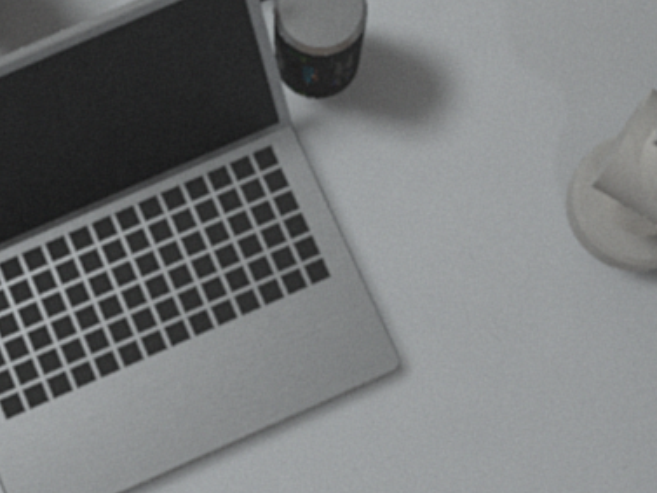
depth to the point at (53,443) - 105 cm
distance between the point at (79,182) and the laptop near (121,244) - 6 cm
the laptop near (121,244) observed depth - 108 cm
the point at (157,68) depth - 99 cm
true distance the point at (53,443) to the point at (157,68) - 29 cm
